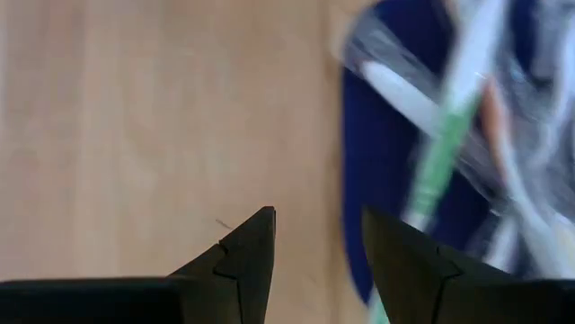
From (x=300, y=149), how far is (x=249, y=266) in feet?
0.317

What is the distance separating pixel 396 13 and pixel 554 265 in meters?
0.141

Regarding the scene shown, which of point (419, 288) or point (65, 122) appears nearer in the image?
point (419, 288)

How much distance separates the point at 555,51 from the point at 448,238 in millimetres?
105

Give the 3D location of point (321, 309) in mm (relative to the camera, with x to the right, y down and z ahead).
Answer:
(16, 75, 150)

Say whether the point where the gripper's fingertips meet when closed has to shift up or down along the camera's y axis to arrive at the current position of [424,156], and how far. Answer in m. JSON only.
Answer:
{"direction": "up", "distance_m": 0.023}

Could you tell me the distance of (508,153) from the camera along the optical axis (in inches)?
5.29

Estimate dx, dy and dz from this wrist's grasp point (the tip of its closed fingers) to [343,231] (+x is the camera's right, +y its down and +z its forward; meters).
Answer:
(0.018, 0.016, 0.042)

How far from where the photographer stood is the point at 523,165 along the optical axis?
0.436ft

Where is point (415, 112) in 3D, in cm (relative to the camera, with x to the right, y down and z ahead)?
(6.4, -2.7, 14.9)

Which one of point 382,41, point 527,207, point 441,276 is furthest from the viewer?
point 382,41

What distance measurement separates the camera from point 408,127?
6.02 inches

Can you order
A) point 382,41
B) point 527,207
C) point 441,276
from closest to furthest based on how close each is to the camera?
point 441,276 < point 527,207 < point 382,41

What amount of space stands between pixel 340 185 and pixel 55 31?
189 millimetres

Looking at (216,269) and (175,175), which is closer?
(216,269)

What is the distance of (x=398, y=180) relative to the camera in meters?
0.151

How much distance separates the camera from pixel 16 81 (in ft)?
0.555

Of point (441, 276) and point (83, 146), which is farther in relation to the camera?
point (83, 146)

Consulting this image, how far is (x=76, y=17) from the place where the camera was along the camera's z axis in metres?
0.171

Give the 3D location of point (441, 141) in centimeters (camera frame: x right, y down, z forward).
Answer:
(7.2, -1.1, 13.8)

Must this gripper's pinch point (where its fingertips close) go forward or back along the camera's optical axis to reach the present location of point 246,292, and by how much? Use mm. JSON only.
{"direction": "back", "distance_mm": 44}

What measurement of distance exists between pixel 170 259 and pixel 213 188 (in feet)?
0.146

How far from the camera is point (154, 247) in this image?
157mm

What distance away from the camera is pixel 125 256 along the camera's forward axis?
158mm

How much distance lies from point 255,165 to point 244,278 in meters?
0.098

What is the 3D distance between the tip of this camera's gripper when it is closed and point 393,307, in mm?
40

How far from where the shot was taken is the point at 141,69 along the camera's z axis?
16.6 centimetres
